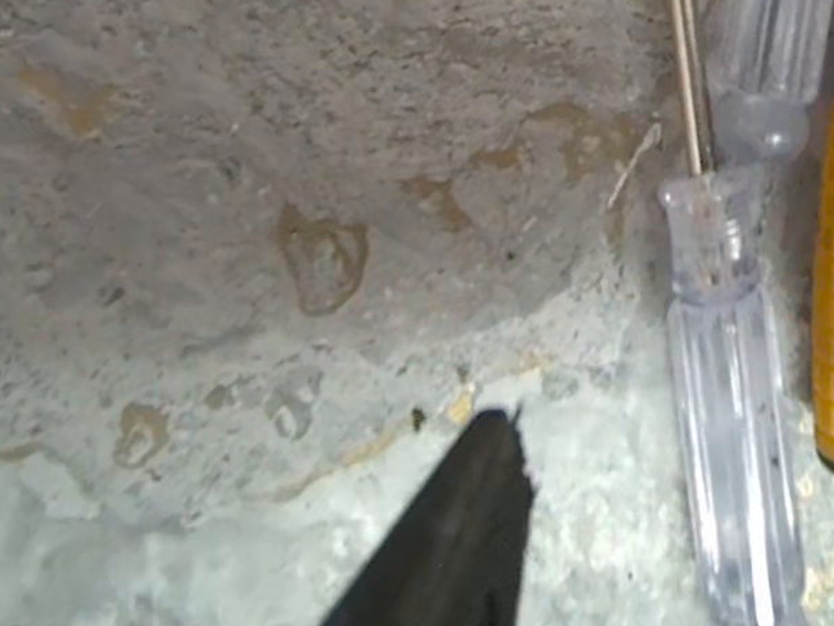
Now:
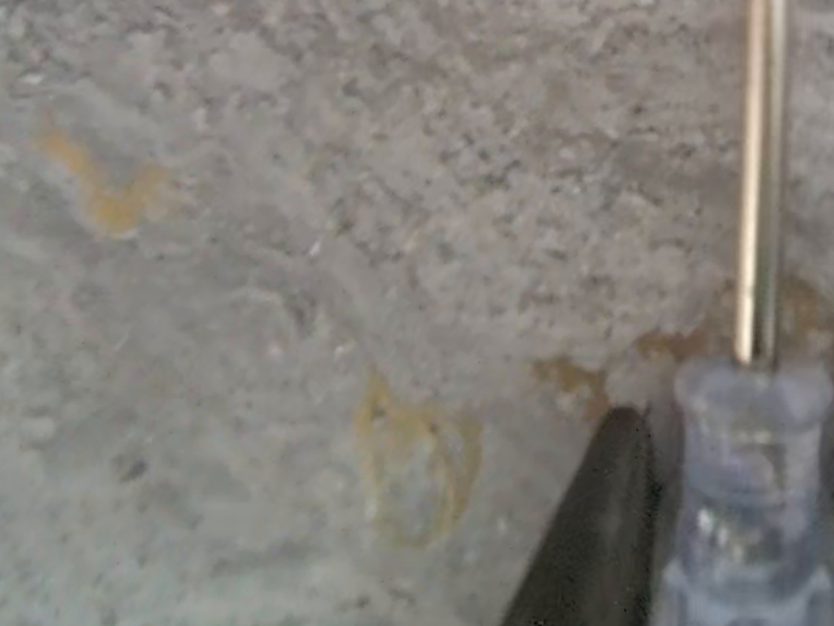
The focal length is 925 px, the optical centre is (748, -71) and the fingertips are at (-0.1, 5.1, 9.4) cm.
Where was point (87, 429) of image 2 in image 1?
[75, 272]
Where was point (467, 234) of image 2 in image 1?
[344, 103]
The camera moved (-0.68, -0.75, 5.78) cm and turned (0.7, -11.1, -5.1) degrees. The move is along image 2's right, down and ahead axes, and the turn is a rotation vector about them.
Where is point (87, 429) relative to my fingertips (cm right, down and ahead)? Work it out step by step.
Same point in image 1: (75, 272)
Lens distortion: small
With the camera's turn undone = (75, 272) rotated by (-0.7, 11.1, 5.1) degrees = (292, 199)
Shift in y = 199 − 429 = -230 px
Pixels from centre = 199 − (-71) = 270 px
Depth = (focal length × move down − pixels from centre × move ahead) ÷ shift = (925 × (-0.75) − 270 × 5.78) ÷ (-230) = (-693.75 − 1560.6) ÷ (-230) = -2254.35 ÷ (-230) = 9.8 cm
Right of the camera ≈ -7.0 cm
Down from the camera ≈ 4.9 cm
Offset = (right, down, depth) − fingertips = (-7.0, 4.9, 9.8) − (-0.1, 5.1, 9.4) = (-6.9, -0.2, 0.4) cm
Is that point where the fingertips would close? no
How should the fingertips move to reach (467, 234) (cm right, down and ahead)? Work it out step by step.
Same point in image 1: (344, 103)
Lens distortion: small
With the camera's turn undone = (344, 103) rotated by (-0.7, 11.1, 5.1) degrees = (529, 77)
Shift in y = 77 − 234 = -157 px
Pixels from centre = 77 − (-71) = 148 px
Depth = (focal length × move down − pixels from centre × move ahead) ÷ shift = (925 × (-0.75) − 148 × 5.78) ÷ (-157) = (-693.75 − 855.44) ÷ (-157) = -1549.19 ÷ (-157) = 9.9 cm
Right of the camera ≈ -3.0 cm
Down from the camera ≈ 3.0 cm
Offset = (right, down, depth) − fingertips = (-3.0, 3.0, 9.9) − (-0.1, 5.1, 9.4) = (-2.9, -2.1, 0.5) cm
Is that point where the fingertips would close? maybe
